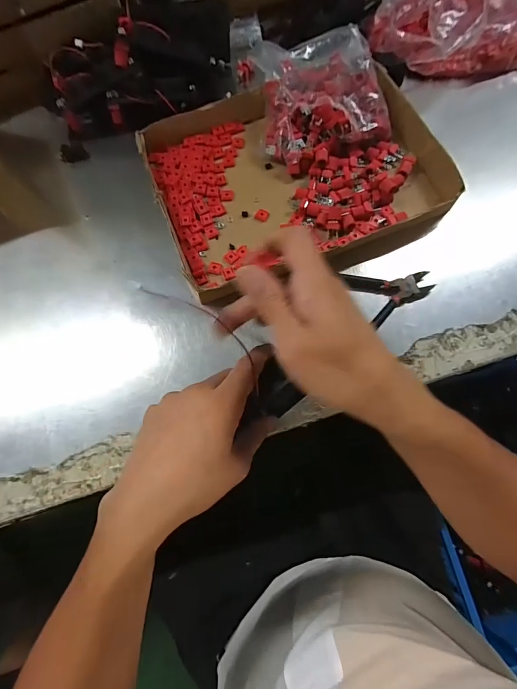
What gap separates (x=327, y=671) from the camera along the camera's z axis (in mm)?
289

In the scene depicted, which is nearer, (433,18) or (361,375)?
(361,375)

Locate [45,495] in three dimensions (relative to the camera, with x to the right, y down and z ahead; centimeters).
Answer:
(-19.8, 14.0, 32.5)

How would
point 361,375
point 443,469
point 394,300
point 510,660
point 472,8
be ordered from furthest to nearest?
point 510,660
point 472,8
point 394,300
point 443,469
point 361,375

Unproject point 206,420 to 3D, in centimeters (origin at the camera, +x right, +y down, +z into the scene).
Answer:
(-3.5, 5.0, 23.3)

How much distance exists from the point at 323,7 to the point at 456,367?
50.4 centimetres

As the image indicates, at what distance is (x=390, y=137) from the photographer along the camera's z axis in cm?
41.6

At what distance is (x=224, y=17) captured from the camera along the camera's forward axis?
1.468 feet

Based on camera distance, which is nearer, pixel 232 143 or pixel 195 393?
pixel 195 393

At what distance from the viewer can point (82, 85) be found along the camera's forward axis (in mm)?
422

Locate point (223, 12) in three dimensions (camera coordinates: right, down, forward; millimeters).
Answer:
(-45, -422, 445)

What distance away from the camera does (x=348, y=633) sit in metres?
0.298

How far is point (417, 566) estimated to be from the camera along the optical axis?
0.489m

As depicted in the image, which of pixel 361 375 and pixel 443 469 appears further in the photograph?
pixel 443 469

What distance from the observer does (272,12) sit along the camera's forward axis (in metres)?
0.483

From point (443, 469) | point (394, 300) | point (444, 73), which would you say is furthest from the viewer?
point (444, 73)

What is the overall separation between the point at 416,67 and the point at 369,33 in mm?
91

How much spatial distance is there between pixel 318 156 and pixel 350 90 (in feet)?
0.285

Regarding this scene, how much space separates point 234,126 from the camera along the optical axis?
441mm

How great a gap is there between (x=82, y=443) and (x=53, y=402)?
5.3 cm

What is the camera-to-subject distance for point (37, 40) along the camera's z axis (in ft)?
1.404

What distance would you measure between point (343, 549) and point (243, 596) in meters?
0.154

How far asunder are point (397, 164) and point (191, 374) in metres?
0.342
